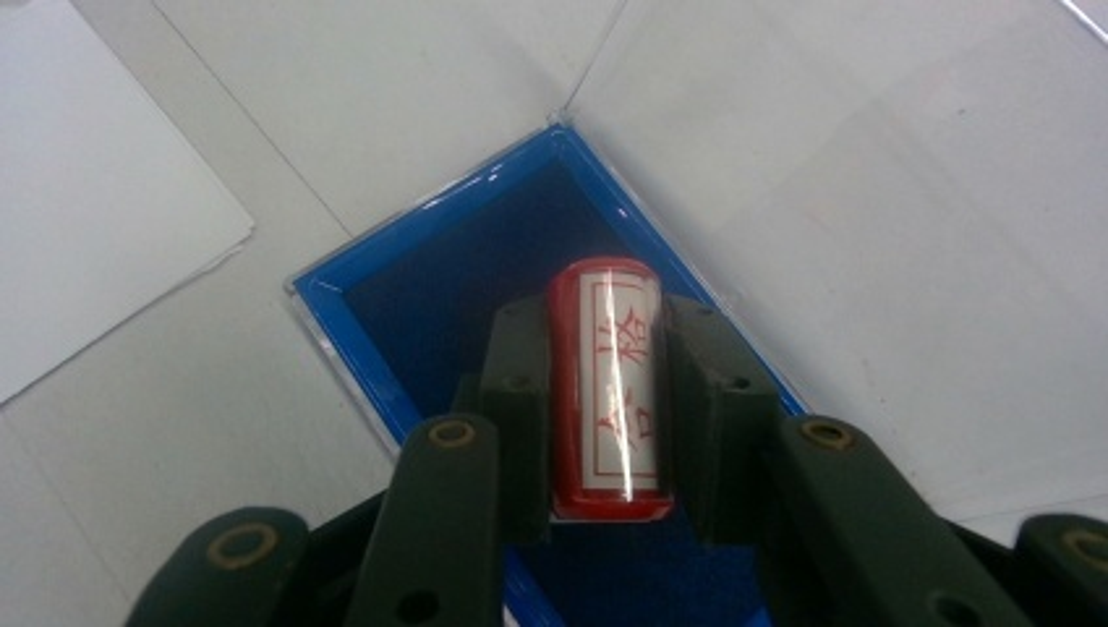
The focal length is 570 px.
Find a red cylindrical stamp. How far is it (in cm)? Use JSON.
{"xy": [604, 291], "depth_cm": 9.3}
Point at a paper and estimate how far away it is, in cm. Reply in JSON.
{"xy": [121, 215], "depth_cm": 15.3}
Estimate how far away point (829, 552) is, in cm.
5.4
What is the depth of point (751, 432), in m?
0.072
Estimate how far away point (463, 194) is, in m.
0.145
